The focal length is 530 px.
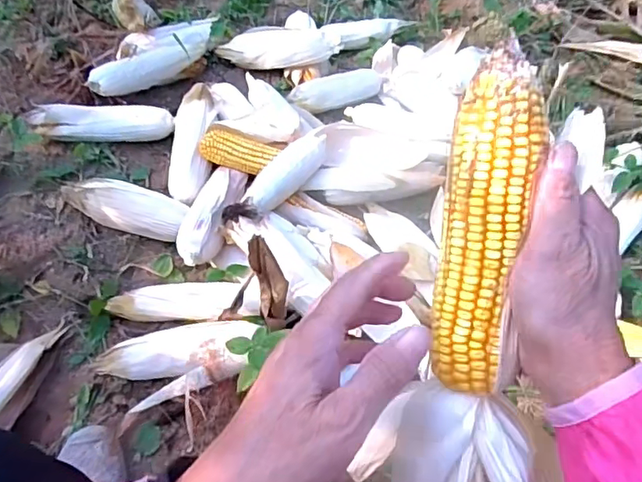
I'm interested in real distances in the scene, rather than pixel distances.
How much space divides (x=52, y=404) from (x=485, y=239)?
2.115 feet

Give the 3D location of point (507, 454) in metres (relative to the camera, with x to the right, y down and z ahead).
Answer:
(0.102, 0.116, 0.289)

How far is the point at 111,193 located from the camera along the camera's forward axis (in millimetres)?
818

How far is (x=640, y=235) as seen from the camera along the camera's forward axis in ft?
2.682

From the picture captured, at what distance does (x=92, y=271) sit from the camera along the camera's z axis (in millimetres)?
791

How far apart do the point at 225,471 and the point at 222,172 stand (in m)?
0.661

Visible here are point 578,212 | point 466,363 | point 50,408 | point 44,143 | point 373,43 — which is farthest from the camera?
point 373,43

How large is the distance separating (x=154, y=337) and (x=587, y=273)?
23.10 inches

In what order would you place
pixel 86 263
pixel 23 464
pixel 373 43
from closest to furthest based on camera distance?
pixel 23 464 → pixel 86 263 → pixel 373 43

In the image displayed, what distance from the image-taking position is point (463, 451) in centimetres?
29.3

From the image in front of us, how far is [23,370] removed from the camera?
0.668 m

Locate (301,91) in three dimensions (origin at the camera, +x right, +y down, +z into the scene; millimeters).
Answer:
(-35, -269, 946)

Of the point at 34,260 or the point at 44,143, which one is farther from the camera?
the point at 44,143

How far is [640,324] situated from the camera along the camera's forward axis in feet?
2.471

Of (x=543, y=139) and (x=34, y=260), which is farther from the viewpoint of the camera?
(x=34, y=260)

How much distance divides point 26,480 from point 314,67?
0.815 meters

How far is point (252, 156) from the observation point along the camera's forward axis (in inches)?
33.28

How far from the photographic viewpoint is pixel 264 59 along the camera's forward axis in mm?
992

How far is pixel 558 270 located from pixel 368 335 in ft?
1.581

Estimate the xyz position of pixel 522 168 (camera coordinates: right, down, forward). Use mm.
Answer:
(101, -37, 263)

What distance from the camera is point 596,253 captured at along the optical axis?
0.800 ft

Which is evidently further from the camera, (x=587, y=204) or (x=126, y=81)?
(x=126, y=81)

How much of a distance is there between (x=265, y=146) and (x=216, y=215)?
0.162m
